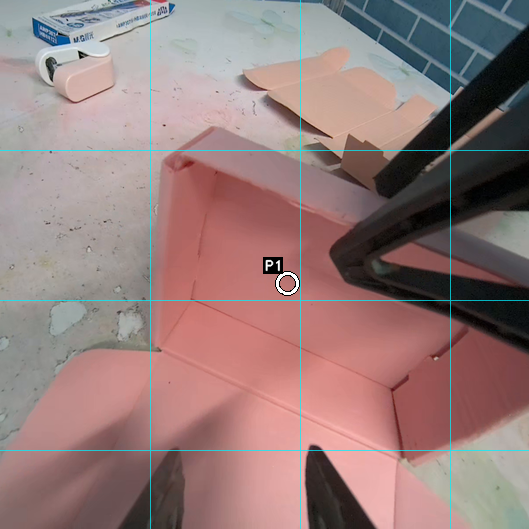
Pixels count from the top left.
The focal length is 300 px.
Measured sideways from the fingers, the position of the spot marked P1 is 1.1 inches right.
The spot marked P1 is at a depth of 6.3 inches.
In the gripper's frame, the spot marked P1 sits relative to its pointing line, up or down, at 0.7 inches up.
